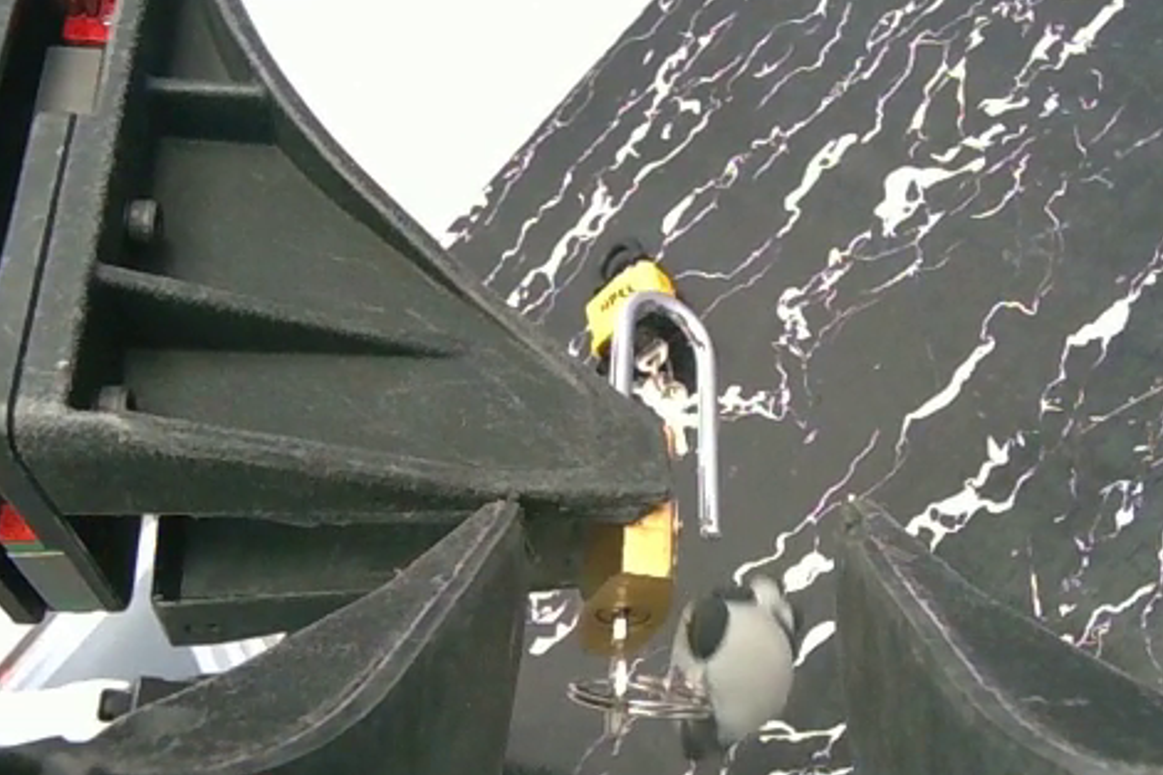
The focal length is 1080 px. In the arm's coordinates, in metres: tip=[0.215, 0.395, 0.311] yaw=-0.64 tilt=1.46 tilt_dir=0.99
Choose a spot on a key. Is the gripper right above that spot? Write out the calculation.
Key: at (624, 632)
Going straight down, the gripper lands at: (643, 522)
Gap right in the image ~ -0.014 m
Gap up in the image ~ -0.008 m
Image right, in the arm's axes = (cos(yaw), sin(yaw)) = (cos(-0.64), sin(-0.64)) = (0.802, -0.597)
Image up, in the arm's axes = (-sin(yaw), cos(yaw)) = (0.597, 0.802)
Move = gap right * image right + gap up * image up = -0.014 * (0.802, -0.597) + (-0.008) * (0.597, 0.802) = (-0.016, 0.002) m
New position = tip + move = (0.215, 0.395) + (-0.016, 0.002) = (0.199, 0.397) m
Length of the move = sqrt((-0.016)**2 + 0.002**2) = 0.016 m
Lined up (within 0.02 m)? 0.016 < 0.02, so yes
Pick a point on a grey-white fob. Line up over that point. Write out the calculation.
Grey-white fob: at (736, 654)
Going straight down, the gripper lands at: (643, 522)
Gap right in the image ~ -0.117 m, ignoring height (the point only appears right of the landing spot because of the viewpoint)
Gap up in the image ~ 0.083 m, ignoring height (the point only appears below the landing spot because of the viewpoint)
Image right, in the arm's axes = (cos(yaw), sin(yaw)) = (cos(-0.64), sin(-0.64)) = (0.802, -0.597)
Image up, in the arm's axes = (-sin(yaw), cos(yaw)) = (0.597, 0.802)
Move = gap right * image right + gap up * image up = -0.117 * (0.802, -0.597) + 0.083 * (0.597, 0.802) = (-0.044, 0.136) m
New position = tip + move = (0.215, 0.395) + (-0.044, 0.136) = (0.171, 0.531) m
Length of the move = sqrt((-0.044)**2 + 0.136**2) = 0.143 m
Lined up already (within 0.02 m)? 0.143 >= 0.02, so no
